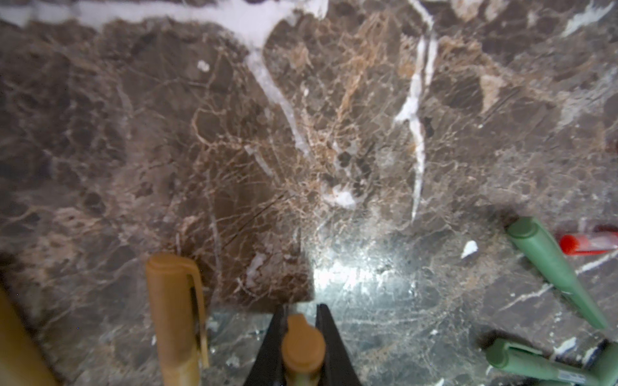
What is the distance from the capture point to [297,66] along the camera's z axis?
0.251ft

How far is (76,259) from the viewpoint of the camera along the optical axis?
77 millimetres

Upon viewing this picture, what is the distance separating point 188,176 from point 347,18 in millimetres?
77

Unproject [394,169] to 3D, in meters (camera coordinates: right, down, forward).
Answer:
(0.042, -0.010, 0.095)

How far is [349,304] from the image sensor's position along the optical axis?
0.109 meters

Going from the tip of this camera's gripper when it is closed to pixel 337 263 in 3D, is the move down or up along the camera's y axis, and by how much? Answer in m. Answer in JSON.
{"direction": "up", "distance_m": 0.020}

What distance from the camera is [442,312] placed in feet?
0.413

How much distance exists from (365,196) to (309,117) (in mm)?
40

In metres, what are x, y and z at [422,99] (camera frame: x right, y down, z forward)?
(0.051, -0.036, 0.090)

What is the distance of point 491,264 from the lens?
0.125 meters

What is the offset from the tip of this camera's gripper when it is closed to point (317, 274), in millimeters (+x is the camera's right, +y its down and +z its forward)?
(9, -15, 6)

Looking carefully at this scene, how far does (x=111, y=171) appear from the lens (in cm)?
7.2

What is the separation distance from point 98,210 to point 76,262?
0.068ft

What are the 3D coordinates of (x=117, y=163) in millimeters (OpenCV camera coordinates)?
(-61, -9, 72)

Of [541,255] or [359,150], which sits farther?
[541,255]

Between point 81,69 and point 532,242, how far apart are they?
19.6 centimetres

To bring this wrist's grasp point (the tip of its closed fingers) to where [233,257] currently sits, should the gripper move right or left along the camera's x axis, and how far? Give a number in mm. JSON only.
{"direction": "left", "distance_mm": 27}

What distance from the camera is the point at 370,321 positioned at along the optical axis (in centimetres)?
11.5

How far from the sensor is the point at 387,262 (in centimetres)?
10.8

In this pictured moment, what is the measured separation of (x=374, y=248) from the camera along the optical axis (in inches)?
4.08

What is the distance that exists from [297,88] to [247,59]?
1.9 centimetres

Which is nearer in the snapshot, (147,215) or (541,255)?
(147,215)

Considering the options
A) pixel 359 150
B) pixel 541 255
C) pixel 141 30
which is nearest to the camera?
pixel 141 30

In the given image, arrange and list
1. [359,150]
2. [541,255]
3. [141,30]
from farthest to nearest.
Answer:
[541,255], [359,150], [141,30]

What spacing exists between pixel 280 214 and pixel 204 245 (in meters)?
0.032

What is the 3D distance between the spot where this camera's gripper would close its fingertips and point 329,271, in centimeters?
2.3

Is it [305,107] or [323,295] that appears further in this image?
[323,295]
